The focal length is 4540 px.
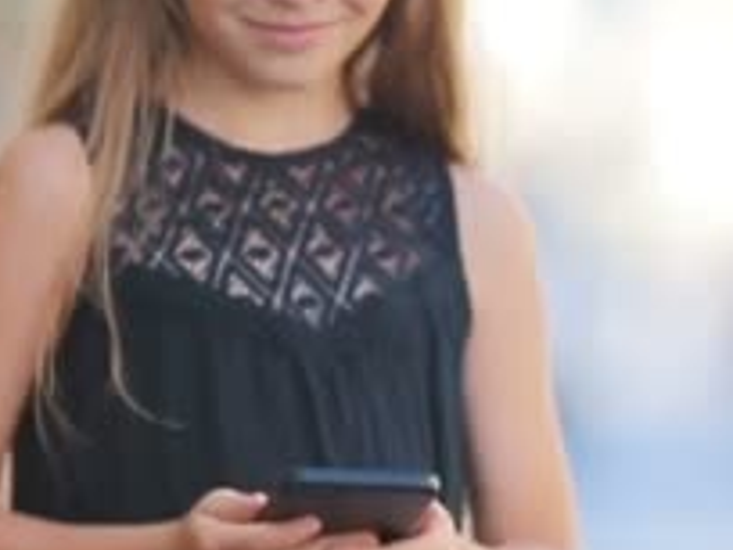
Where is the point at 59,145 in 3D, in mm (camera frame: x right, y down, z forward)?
(-201, -85, 2986)

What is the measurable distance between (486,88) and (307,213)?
0.27 meters

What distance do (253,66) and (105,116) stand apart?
0.10 metres

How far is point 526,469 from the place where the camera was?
3.07 meters

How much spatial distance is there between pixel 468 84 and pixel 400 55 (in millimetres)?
54

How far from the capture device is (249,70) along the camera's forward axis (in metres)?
3.00

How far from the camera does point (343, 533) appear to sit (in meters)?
2.74

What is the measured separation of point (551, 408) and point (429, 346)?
0.13 meters

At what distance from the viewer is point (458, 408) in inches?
119

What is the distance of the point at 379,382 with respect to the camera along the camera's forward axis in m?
2.96

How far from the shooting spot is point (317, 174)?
9.92ft

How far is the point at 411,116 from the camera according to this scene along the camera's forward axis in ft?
10.2

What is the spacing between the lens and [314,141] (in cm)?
305

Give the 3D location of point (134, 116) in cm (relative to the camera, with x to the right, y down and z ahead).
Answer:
(-15, -10, 300)

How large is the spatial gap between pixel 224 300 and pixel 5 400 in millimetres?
156

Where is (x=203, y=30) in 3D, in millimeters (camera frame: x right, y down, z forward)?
(-107, -161, 2995)

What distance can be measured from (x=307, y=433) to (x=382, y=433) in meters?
0.06

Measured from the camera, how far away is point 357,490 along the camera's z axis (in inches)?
105
